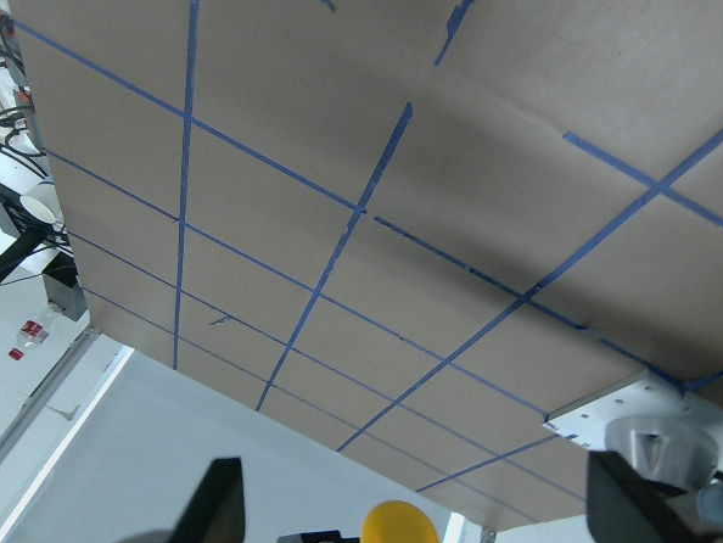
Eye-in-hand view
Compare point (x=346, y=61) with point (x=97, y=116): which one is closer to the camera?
In the depth comparison of point (x=346, y=61) and point (x=97, y=116), the closer one is point (x=346, y=61).

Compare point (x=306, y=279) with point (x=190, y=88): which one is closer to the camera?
In the depth comparison of point (x=306, y=279) and point (x=190, y=88), the closer one is point (x=190, y=88).

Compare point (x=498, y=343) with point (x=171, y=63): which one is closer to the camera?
In the depth comparison of point (x=498, y=343) and point (x=171, y=63), the closer one is point (x=171, y=63).

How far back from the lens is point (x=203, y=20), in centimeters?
The distance from the camera to point (x=203, y=20) is 57.4 centimeters.

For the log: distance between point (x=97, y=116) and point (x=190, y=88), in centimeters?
The distance of point (x=97, y=116) from point (x=190, y=88) is about 19.3 centimeters.

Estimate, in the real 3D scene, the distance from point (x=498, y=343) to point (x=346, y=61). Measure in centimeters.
Point (x=346, y=61) lies at a distance from point (x=498, y=343) of about 46.5 centimeters.

